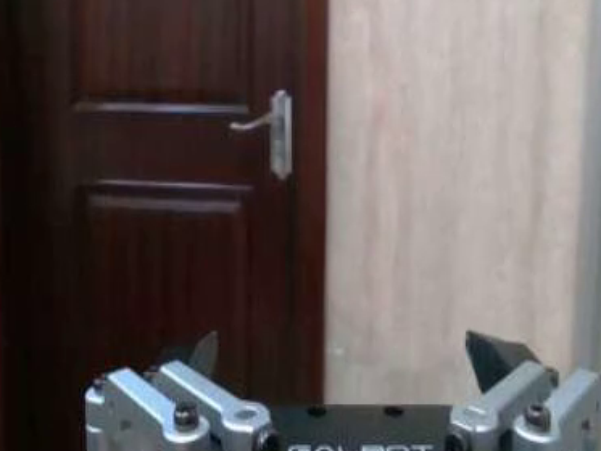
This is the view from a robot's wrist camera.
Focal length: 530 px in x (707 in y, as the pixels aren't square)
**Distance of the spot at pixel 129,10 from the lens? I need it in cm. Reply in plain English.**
From where the picture was taken, the spot at pixel 129,10 is about 121.3 cm away.

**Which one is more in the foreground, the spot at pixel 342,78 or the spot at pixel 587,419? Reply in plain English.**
When the spot at pixel 342,78 and the spot at pixel 587,419 are compared by distance to the camera, the closer is the spot at pixel 587,419.

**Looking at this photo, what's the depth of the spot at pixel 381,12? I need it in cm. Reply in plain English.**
Judging by eye, the spot at pixel 381,12 is 103.5 cm from the camera.

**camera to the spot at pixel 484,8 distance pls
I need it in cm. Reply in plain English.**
The range from the camera to the spot at pixel 484,8 is 100.6 cm.

